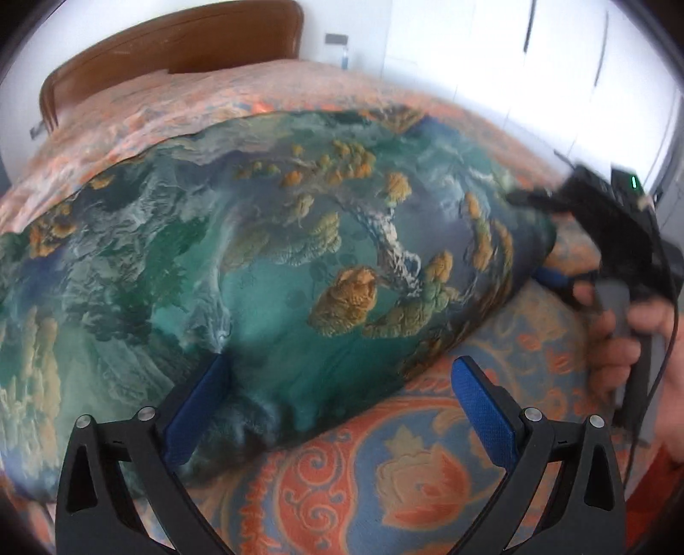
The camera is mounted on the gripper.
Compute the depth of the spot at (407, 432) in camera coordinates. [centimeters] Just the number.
10.9

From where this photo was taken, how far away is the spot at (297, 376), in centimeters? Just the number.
9.6

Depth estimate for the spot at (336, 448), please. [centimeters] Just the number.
10.3

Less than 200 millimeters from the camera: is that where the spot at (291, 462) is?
Yes

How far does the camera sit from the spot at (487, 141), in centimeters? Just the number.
41.7

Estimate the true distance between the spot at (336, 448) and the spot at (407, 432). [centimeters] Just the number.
3.5

